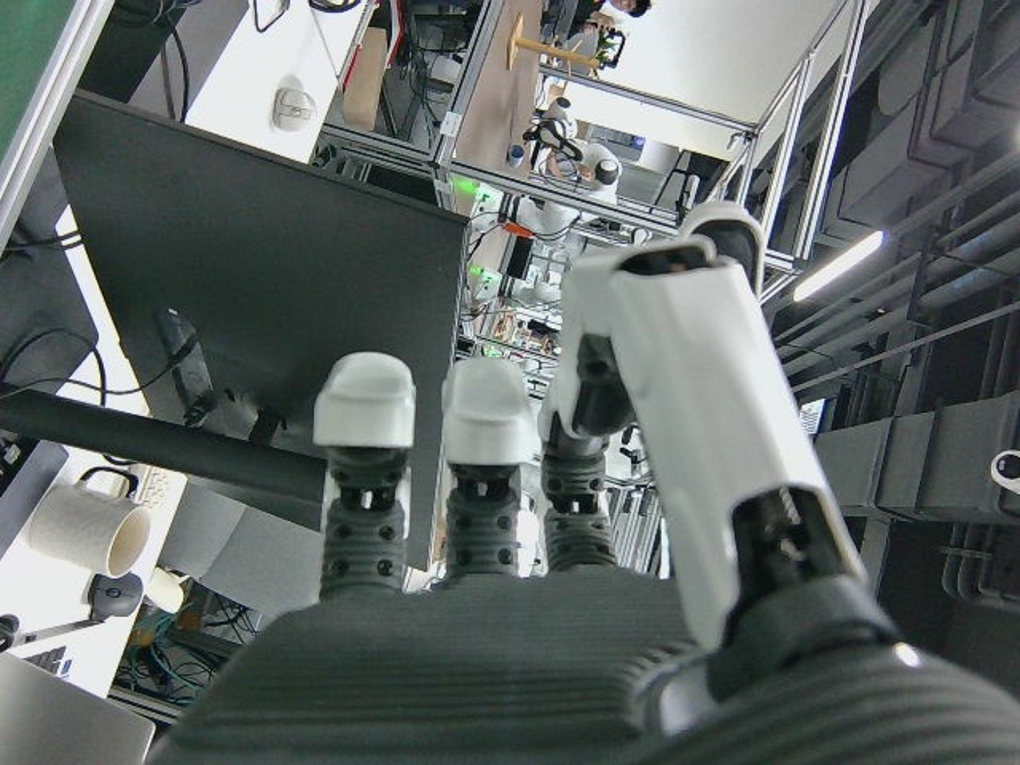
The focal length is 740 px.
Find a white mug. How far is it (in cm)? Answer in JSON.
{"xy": [93, 529], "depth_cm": 78.8}
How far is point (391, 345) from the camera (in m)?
0.57
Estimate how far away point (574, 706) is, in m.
0.11
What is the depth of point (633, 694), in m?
0.09
